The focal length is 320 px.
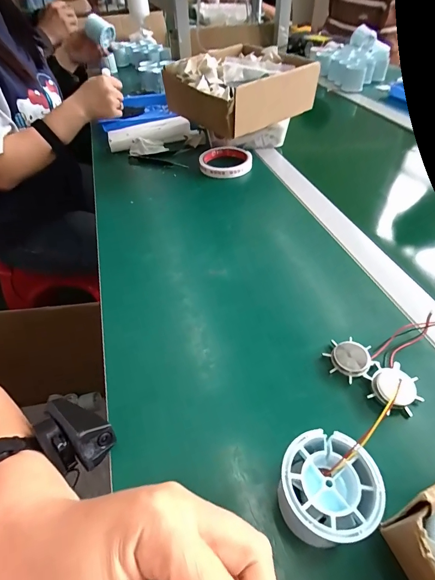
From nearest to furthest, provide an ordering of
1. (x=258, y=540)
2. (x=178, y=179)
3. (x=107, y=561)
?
(x=107, y=561)
(x=258, y=540)
(x=178, y=179)

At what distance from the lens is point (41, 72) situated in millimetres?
695

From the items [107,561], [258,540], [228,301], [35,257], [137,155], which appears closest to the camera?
[107,561]

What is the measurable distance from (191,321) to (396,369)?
0.192 m

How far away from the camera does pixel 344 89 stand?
34.32 inches

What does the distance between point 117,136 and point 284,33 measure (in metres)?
0.865

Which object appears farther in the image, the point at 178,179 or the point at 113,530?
the point at 178,179

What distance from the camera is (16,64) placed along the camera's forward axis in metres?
0.574

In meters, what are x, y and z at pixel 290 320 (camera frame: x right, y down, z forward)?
(0.074, 0.031, 0.327)

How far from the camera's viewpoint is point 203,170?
22.01 inches

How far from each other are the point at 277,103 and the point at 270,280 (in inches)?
12.35

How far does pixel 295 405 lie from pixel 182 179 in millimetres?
413

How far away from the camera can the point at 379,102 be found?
2.815 feet

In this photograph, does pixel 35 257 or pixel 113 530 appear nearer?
pixel 113 530

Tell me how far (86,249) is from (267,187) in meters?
0.499

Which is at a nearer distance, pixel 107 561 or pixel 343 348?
pixel 107 561

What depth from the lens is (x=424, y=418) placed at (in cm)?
25.4

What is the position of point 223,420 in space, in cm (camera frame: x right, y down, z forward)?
(0.5, 10.9, 26.9)

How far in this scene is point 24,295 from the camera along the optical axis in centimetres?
92.3

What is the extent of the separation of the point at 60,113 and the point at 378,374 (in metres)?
0.711

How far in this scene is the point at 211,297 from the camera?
35.1cm

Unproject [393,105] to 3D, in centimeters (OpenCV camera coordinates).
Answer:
(48.0, -50.2, 87.3)

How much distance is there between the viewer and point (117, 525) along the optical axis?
141mm
